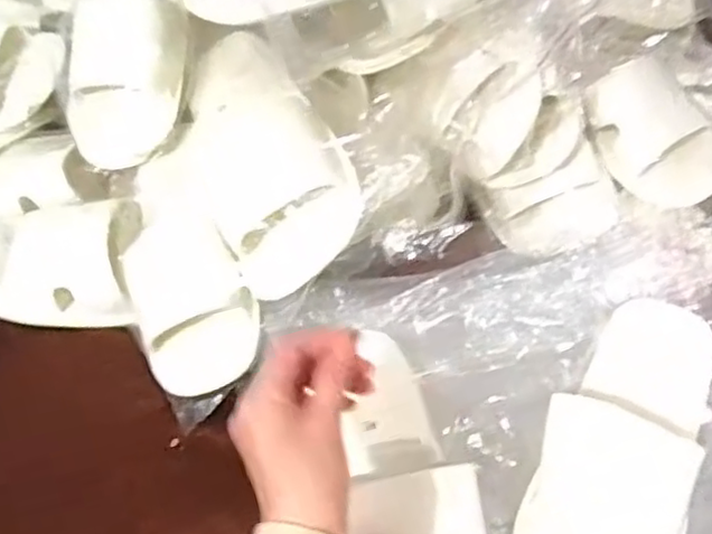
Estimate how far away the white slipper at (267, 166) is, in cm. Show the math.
Opposite edges: (208, 49), (322, 271)
Real size across the line of sight ≈ 19.6 cm
Apparent size = √((322 − 208)² + (271 − 49)²) = 250 px
Focal length ≈ 730 px
Depth = focal length × real size / apparent size = 730 × 19.6 / 250 = 57.2 cm
